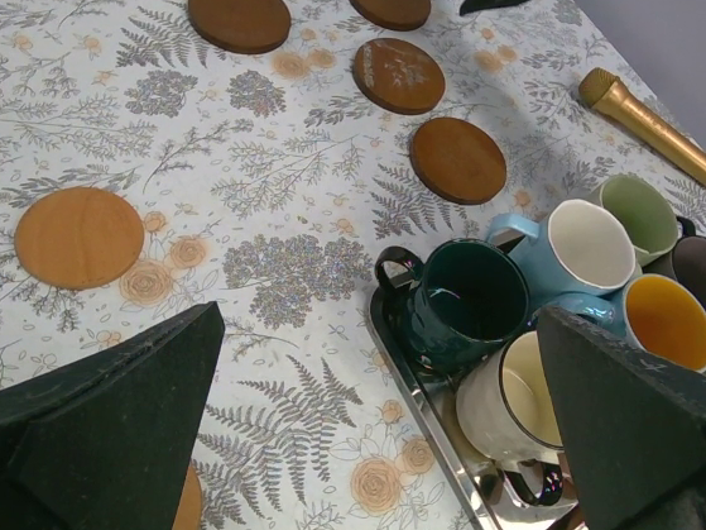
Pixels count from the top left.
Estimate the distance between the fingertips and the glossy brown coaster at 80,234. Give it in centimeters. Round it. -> 37
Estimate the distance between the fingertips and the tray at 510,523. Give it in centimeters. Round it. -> 35
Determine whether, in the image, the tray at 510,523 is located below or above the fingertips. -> below
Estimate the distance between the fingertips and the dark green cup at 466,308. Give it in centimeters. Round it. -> 35
